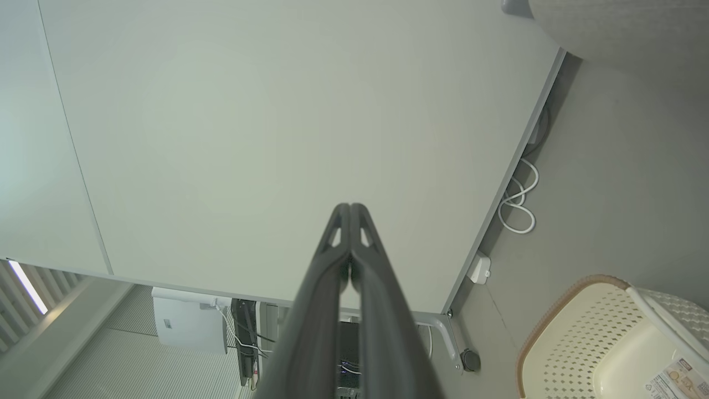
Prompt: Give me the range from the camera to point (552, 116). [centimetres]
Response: 68.3 cm.

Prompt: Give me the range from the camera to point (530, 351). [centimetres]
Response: 46.1 cm.

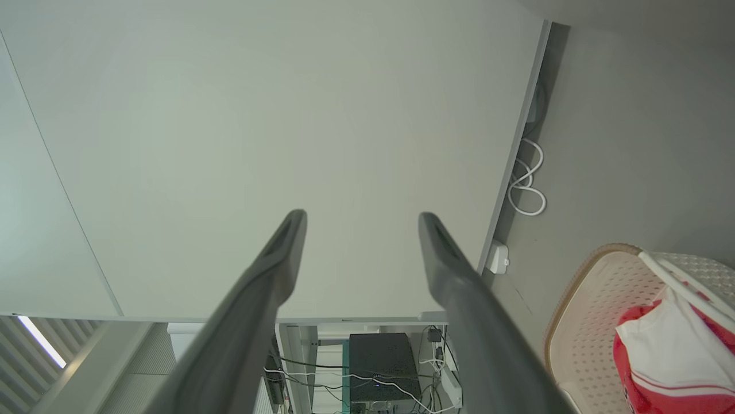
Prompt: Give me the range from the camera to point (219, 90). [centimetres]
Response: 60.6 cm.

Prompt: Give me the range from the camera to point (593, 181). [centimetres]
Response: 55.6 cm.

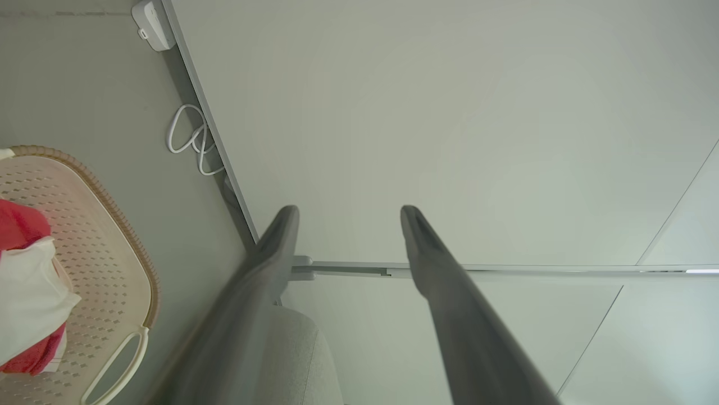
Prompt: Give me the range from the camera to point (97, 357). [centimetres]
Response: 34.9 cm.

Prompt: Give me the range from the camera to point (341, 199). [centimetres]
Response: 77.4 cm.

